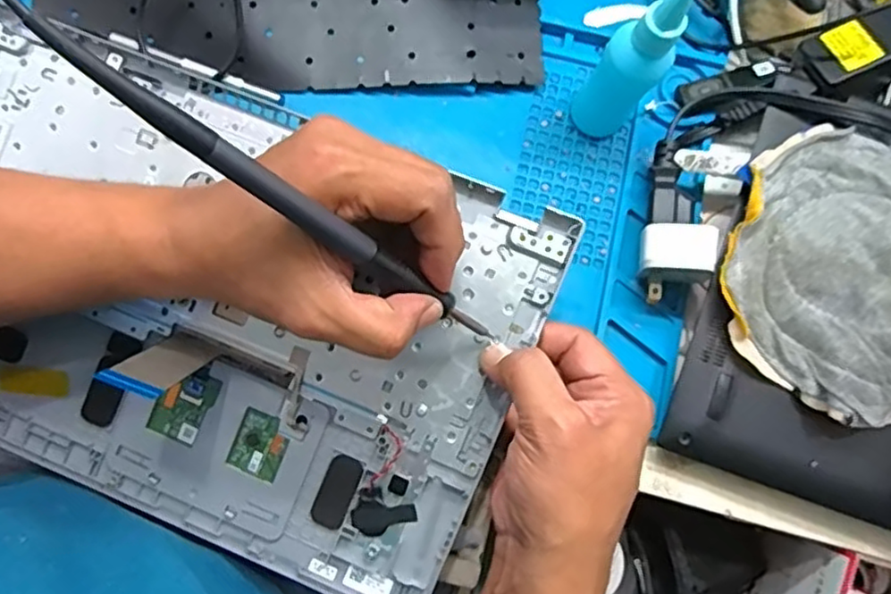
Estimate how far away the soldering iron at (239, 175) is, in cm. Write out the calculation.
Opposite edges: (23, 24), (494, 340)
Real span parallel to the image plane: about 22.5 cm
Span in the image = sqrt((494 - 23)^2 + (340 - 24)^2) = 567 px
Focal length: about 650 px
Depth = focal length * real span / span in the image = 650 * 22.5 / 567 = 25.8 cm
